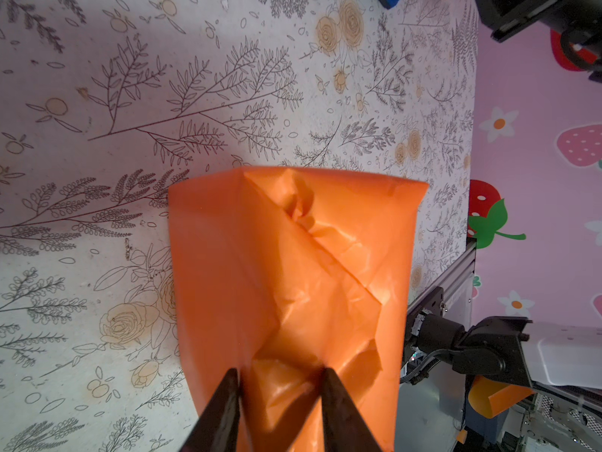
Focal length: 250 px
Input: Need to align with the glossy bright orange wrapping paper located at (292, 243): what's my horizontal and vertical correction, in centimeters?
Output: Roughly 0.3 cm to the right and 5.2 cm up.
